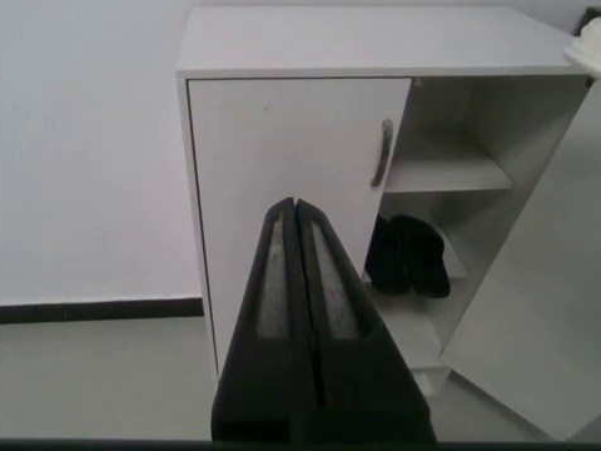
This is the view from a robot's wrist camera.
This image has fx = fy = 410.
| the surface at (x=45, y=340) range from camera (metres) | 0.944 |
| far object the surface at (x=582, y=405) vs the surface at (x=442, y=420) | surface at (x=442, y=420) |
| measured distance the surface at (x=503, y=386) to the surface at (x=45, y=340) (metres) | 1.016 |
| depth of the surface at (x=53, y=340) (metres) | 0.946 |
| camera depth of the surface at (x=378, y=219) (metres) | 0.829 |
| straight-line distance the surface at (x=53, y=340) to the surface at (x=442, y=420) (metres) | 0.933 |
